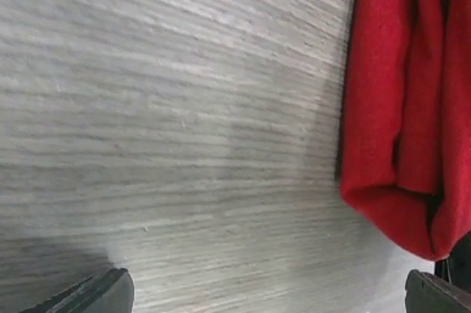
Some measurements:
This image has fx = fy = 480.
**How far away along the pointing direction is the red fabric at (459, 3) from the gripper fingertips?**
Around 10.5 centimeters.

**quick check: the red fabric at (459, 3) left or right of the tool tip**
Right.

